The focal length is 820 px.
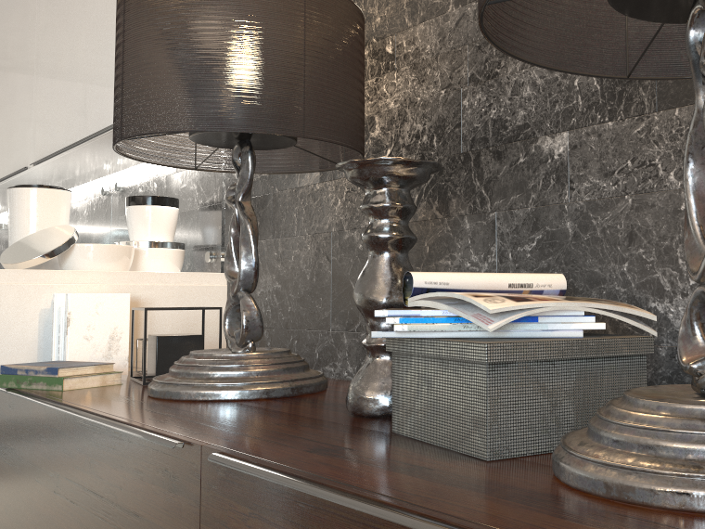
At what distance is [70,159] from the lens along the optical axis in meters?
3.43

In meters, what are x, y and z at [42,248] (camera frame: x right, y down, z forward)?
(-0.94, -0.05, 2.69)

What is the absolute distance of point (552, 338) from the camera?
3.90 feet

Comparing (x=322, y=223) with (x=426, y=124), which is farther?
(x=322, y=223)

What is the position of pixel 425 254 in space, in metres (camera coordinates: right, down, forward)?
(0.18, -0.02, 1.99)

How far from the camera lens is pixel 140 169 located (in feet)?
11.7

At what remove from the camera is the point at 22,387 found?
2.24 meters

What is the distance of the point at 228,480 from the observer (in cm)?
122

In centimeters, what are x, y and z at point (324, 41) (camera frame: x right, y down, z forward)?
(-6, -51, 187)

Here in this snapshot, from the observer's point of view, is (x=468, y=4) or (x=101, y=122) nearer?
(x=468, y=4)

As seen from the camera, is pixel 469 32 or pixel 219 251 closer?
pixel 469 32

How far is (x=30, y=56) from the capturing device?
12.4 ft

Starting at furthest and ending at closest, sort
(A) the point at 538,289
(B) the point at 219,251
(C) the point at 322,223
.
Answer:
1. (B) the point at 219,251
2. (C) the point at 322,223
3. (A) the point at 538,289

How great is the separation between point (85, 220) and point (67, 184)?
0.19m

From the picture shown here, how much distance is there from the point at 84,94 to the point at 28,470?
1488 mm

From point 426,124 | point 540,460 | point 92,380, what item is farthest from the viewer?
point 92,380

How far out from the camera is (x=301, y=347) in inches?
97.4

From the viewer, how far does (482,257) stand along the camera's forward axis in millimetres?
1811

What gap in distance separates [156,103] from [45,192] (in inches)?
46.8

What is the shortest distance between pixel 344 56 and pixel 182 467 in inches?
40.1

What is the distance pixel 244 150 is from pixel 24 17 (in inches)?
92.3

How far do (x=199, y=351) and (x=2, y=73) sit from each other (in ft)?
8.97

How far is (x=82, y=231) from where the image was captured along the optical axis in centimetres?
420
